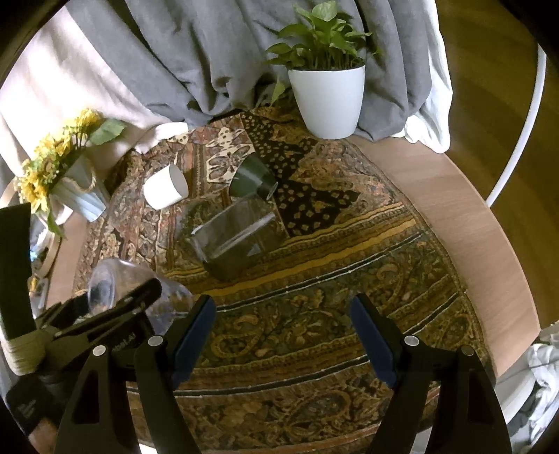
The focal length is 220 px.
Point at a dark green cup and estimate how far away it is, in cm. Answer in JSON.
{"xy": [253, 178], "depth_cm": 28.5}
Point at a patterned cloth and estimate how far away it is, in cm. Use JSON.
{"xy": [314, 279], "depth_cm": 24.2}
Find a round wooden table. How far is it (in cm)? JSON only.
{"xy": [454, 209], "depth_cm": 25.7}
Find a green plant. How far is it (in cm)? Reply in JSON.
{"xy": [328, 97], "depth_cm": 29.6}
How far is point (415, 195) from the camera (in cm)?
28.2
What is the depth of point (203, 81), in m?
0.35
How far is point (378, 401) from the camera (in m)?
0.15
